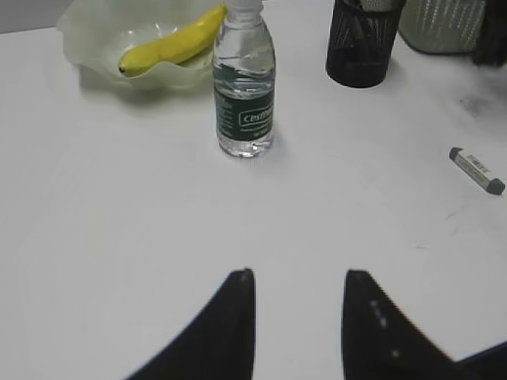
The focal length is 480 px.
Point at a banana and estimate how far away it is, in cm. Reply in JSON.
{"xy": [172, 46], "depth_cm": 56.1}
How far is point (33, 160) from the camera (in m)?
0.48
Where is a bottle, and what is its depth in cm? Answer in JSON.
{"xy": [244, 76], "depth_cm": 42.6}
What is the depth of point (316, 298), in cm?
39.5
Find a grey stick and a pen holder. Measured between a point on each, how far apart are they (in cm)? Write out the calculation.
Grey stick: pixel (476, 170), depth ≈ 48.8 cm
Pen holder: pixel (363, 41), depth ≈ 54.6 cm
Gap across the image ≈ 18.0 cm
Depth gap = 54.6 - 48.8 = 5.8 cm
Total distance = √(gap across the image² + depth gap²) = √(18.0² + 5.8²) = 18.9 cm
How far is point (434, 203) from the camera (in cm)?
47.2
